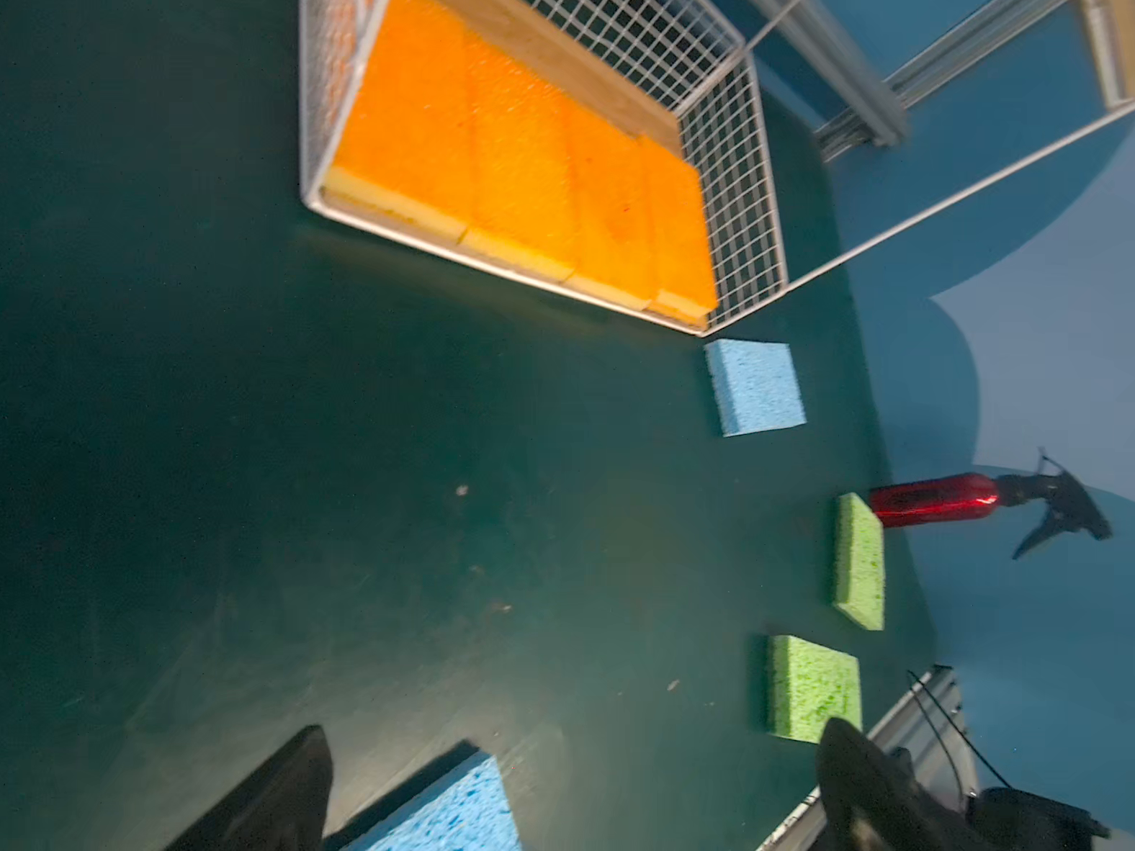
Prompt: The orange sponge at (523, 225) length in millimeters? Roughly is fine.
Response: 116

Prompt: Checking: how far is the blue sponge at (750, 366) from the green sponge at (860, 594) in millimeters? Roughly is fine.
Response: 244

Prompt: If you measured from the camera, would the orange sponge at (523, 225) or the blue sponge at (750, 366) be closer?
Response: orange sponge

